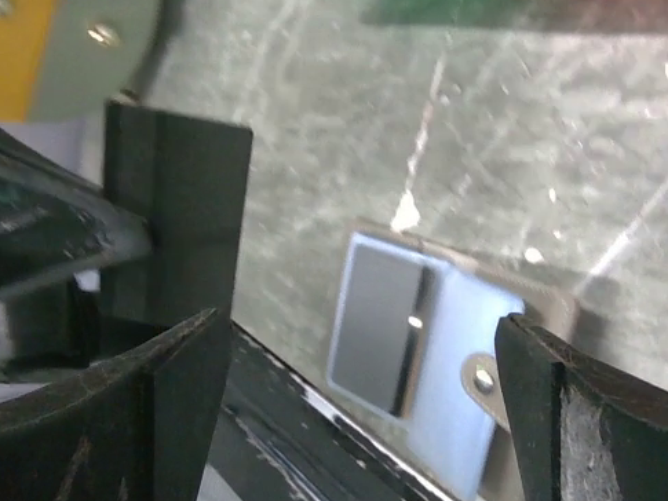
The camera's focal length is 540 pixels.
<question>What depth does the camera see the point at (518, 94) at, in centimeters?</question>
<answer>about 25.1 cm</answer>
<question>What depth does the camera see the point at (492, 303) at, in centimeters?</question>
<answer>about 22.8 cm</answer>
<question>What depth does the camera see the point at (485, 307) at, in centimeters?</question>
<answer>about 23.1 cm</answer>
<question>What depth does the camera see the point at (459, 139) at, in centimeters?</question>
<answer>about 27.6 cm</answer>
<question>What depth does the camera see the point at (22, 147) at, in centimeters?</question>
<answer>about 21.7 cm</answer>
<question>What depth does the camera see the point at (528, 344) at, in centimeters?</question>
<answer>about 11.1 cm</answer>
